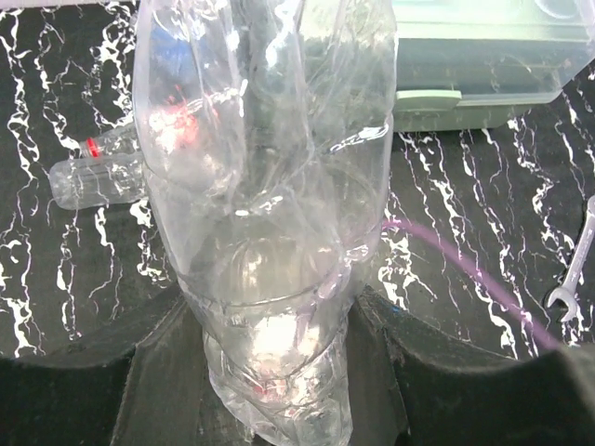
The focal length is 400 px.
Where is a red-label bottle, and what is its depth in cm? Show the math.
Pixel: (93, 172)
Edge pixels: (94, 158), (99, 204)
Apparent size = √((99 − 94)² + (204 − 158)²) = 46 px
True size ≈ 6.0 cm
Depth = focal length × true size / apparent size = 400 × 6.0 / 46 = 52.2 cm
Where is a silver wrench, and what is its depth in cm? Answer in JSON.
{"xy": [577, 255], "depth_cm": 61.6}
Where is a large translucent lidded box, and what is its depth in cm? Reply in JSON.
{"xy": [490, 56], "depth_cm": 46.1}
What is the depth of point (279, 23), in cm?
7.6
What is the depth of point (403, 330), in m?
0.087
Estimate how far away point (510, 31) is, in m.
0.441
